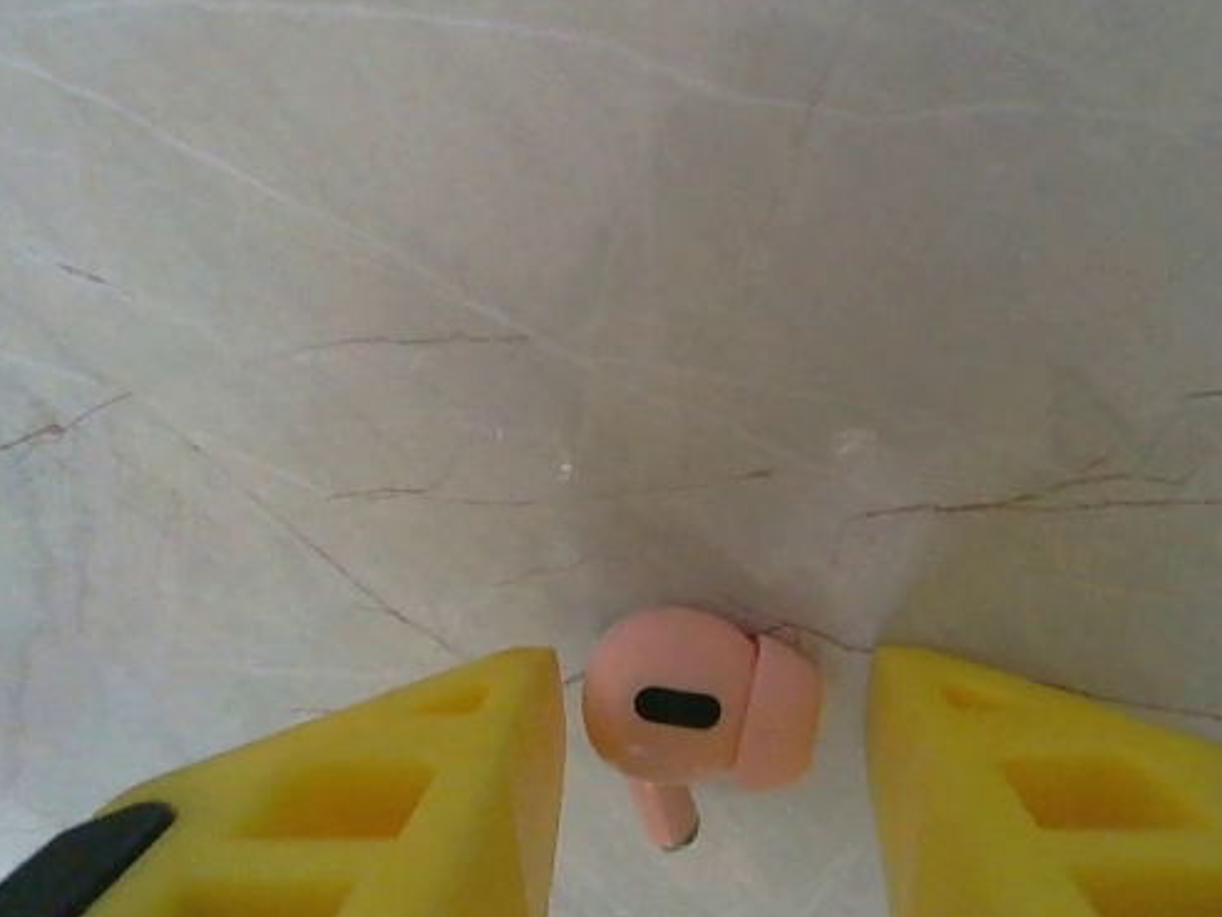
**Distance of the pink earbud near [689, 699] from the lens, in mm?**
88 mm.

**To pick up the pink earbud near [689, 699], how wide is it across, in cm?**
2.0 cm.

